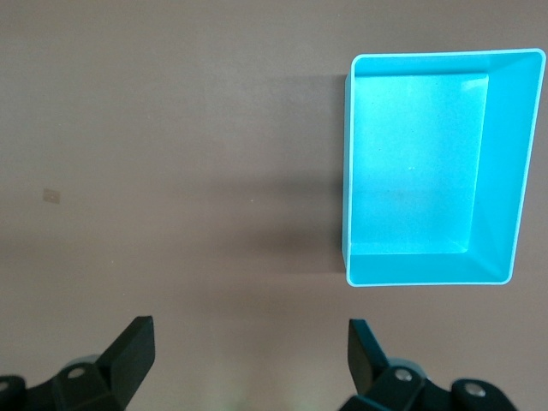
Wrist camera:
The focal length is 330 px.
(1) How far is point column 146, row 262 from me, looking through this camera? A rough figure will do. Use a full sentence.
Solution: The camera is separated from point column 146, row 262 by 601 millimeters.
(2) depth of point column 196, row 234 relative to the blue box @ column 502, row 171, how much more
A rough figure will do. Use a full sentence.
Solution: The camera's distance to point column 196, row 234 is greater than its distance to the blue box @ column 502, row 171 by 99 millimeters.
(3) Depth of point column 182, row 26 from the viewer? A rough figure will do. Use a full sentence.
Solution: The distance from the camera to point column 182, row 26 comes out to 509 millimeters.
(4) Straight-line distance, the blue box @ column 502, row 171 to point column 146, row 262? A rough figure will do. Use a full sentence.
Solution: The 3D distance between the blue box @ column 502, row 171 and point column 146, row 262 comes to 602 millimeters.
(5) distance from camera to point column 11, row 283? A rough figure will do. Use a full sentence.
Solution: Point column 11, row 283 has a depth from the camera of 620 millimeters.
